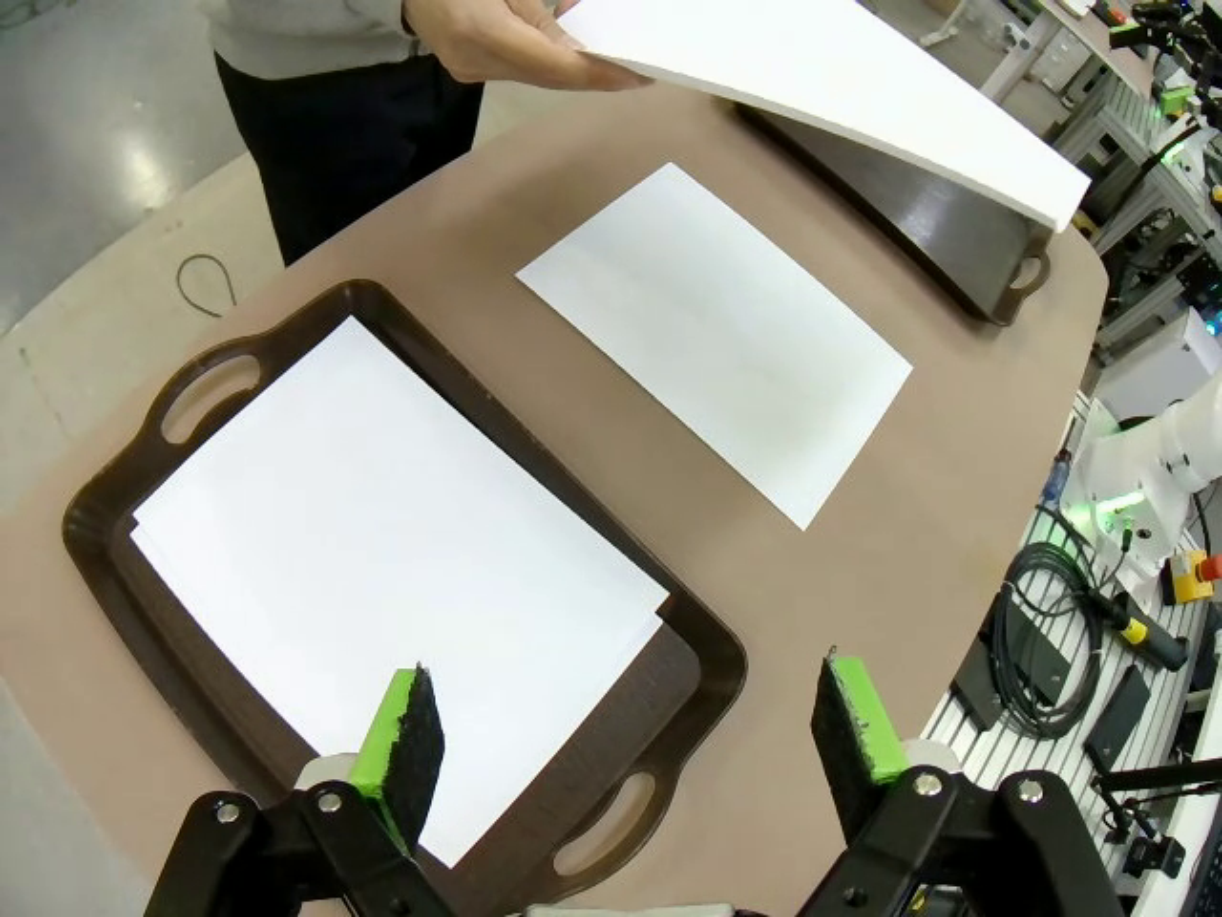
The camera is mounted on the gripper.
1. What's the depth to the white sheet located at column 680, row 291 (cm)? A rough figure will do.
55 cm, roughly.
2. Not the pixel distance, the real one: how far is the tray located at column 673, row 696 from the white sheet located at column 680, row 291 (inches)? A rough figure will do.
Best guess: 13 in.
